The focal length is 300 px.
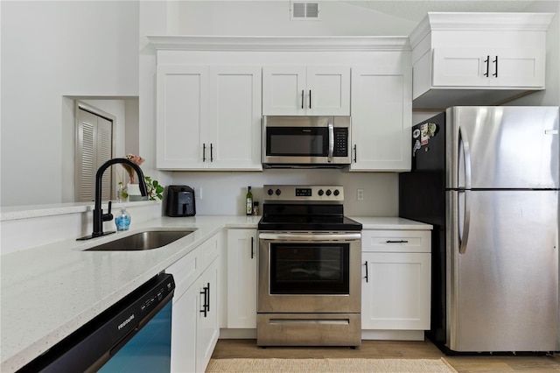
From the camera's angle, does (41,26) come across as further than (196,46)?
Yes

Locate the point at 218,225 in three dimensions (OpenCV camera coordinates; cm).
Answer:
(-43, 27, 207)

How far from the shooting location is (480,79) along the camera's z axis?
2234 mm

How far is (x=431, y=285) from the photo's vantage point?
2203mm

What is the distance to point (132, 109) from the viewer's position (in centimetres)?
478

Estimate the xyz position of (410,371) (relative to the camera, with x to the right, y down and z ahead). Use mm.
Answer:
(841, 1190, 1917)

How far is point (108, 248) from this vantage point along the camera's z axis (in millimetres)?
1444

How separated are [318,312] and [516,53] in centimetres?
240

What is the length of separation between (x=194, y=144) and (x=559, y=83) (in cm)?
275

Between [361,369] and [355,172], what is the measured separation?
1.61m

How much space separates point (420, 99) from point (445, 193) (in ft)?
2.91

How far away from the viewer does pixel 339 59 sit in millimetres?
2490

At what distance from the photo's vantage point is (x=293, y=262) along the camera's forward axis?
217cm

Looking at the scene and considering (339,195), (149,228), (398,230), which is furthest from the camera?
(339,195)

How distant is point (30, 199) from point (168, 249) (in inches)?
113

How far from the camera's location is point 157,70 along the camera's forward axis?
8.09ft

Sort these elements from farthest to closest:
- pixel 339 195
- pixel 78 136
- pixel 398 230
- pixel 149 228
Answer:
pixel 78 136, pixel 339 195, pixel 398 230, pixel 149 228

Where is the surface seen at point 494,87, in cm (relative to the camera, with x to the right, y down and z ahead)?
(161, -74, 223)

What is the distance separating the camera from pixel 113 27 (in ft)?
9.70

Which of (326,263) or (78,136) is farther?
(78,136)

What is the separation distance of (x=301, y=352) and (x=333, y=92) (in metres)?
2.02

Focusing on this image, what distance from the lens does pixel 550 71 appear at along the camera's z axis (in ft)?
7.18

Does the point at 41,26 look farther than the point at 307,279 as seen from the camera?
Yes
